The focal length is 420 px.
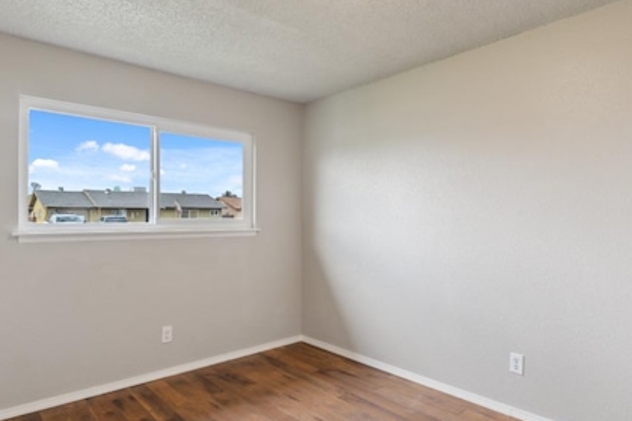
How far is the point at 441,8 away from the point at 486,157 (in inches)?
38.3

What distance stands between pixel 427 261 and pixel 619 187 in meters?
1.25

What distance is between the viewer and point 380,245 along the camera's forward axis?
3354 millimetres

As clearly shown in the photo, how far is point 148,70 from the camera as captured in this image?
3131 millimetres

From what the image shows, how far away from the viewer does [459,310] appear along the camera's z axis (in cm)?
282

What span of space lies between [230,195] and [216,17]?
167cm

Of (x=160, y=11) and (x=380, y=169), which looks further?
(x=380, y=169)

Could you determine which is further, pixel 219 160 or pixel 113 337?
pixel 219 160

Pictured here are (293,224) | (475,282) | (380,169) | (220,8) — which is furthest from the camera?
(293,224)

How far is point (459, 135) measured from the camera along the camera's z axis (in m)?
2.85

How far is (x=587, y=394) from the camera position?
2.24 m

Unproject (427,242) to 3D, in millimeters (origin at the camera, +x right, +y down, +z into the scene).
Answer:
(806, 232, 3009)

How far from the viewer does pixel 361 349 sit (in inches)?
138

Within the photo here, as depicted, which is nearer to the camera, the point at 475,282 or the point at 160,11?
the point at 160,11

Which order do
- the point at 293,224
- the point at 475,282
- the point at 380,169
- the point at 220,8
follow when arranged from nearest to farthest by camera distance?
the point at 220,8
the point at 475,282
the point at 380,169
the point at 293,224

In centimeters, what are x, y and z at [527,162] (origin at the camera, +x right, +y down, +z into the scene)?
(127, -29, 250)

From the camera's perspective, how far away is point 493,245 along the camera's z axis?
265 cm

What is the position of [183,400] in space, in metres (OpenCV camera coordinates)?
(-0.88, 1.27, 2.78)

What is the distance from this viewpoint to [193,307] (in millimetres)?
3360

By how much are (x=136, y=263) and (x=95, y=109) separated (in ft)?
3.63

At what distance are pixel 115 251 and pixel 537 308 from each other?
9.14 ft

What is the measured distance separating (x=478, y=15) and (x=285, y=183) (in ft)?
7.28

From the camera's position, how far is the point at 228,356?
3541mm
